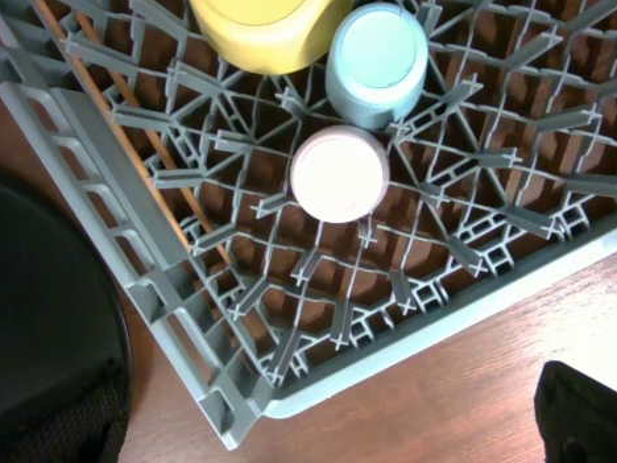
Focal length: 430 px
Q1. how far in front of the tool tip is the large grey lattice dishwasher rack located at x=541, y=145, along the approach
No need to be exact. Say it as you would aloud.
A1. Twenty-eight centimetres

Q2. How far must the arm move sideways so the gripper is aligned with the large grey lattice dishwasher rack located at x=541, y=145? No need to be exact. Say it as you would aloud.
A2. Seventeen centimetres to the right

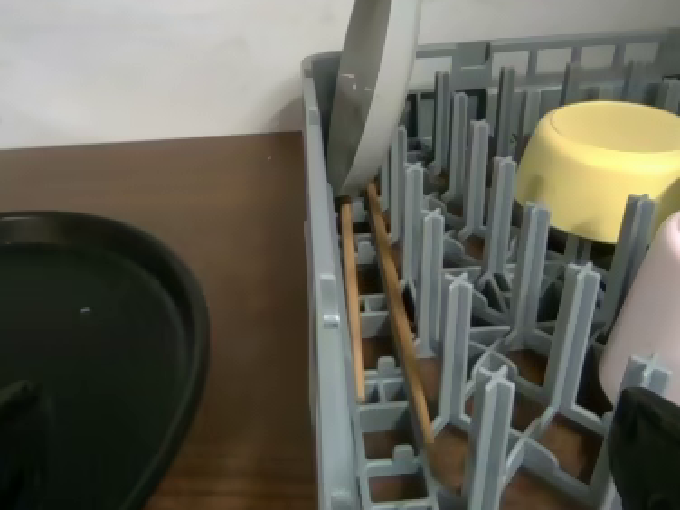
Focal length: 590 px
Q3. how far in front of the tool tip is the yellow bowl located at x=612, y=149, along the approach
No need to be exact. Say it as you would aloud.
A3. Twenty-four centimetres

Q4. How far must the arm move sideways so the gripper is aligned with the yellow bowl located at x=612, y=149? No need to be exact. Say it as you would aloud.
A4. Sixteen centimetres to the right

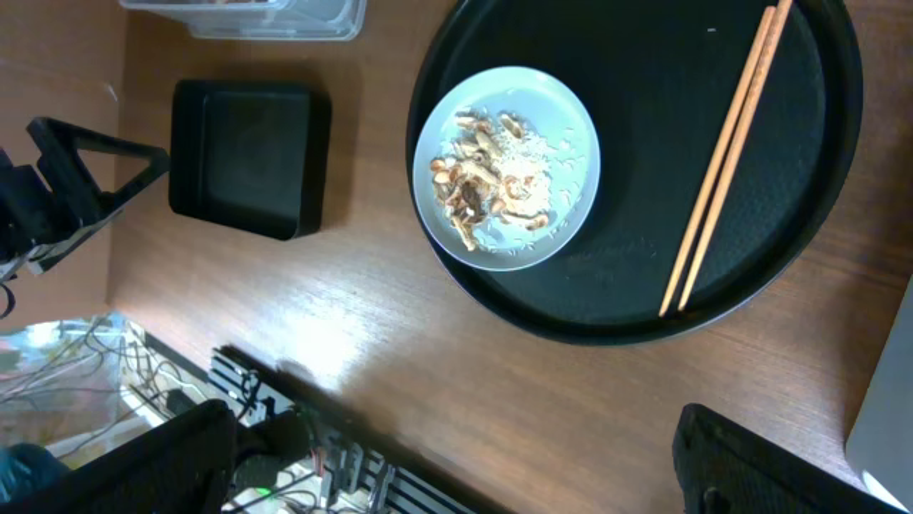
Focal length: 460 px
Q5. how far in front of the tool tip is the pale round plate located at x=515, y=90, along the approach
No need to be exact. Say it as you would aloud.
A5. Thirty-nine centimetres

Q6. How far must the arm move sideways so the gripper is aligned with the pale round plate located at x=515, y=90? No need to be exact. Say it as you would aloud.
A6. Six centimetres to the right

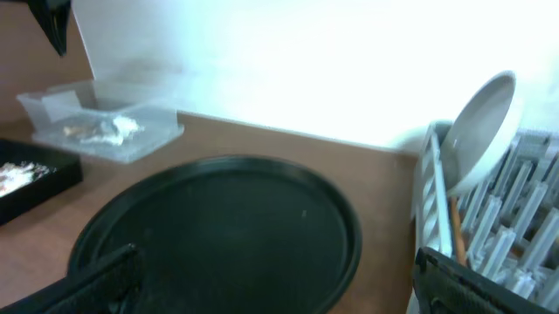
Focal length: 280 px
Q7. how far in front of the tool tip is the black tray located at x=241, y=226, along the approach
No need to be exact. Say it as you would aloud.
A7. Twenty-five centimetres

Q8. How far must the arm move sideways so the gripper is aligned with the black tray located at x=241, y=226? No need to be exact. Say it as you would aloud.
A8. Five centimetres to the left

